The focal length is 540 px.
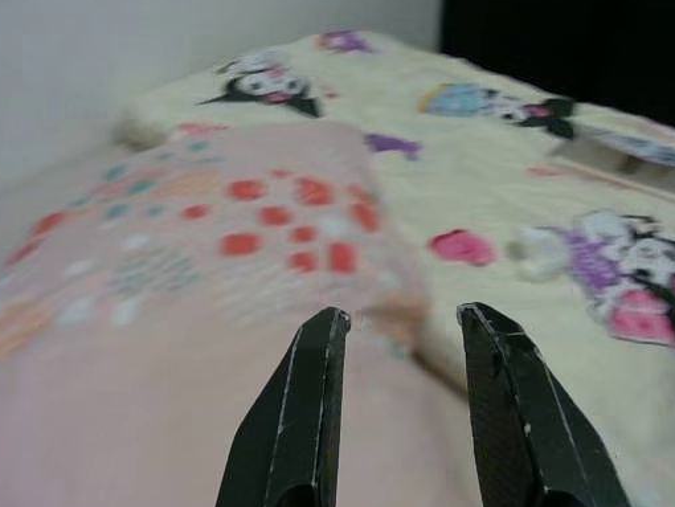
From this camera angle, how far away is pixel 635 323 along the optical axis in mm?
516

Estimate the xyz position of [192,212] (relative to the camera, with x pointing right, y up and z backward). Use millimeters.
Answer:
(-122, 34, -466)

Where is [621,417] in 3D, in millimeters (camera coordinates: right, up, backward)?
(239, -139, -441)

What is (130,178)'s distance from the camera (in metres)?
0.55

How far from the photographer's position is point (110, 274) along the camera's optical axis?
16.03 inches

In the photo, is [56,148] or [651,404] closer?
[651,404]

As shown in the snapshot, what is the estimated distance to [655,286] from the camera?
1.851 feet

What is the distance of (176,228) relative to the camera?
0.45 meters

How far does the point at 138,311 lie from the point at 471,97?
0.78 meters

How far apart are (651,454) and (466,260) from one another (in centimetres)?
25.5

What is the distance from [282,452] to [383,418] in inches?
11.25

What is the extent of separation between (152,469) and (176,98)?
0.76m

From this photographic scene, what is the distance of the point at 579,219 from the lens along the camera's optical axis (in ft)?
2.18

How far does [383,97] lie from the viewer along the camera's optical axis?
973 millimetres

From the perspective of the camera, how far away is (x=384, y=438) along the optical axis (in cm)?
33.2

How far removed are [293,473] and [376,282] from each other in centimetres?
36.3

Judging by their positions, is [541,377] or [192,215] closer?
[541,377]

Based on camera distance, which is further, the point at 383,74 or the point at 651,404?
the point at 383,74

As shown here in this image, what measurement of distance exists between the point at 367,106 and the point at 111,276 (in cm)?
64.2

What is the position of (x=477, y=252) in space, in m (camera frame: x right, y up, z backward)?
(0.157, 0.001, -0.605)

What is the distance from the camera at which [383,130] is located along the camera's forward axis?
89.0 cm

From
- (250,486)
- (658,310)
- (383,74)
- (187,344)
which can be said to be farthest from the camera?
(383,74)

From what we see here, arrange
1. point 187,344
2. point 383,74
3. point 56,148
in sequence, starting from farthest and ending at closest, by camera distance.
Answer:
point 383,74 > point 56,148 > point 187,344
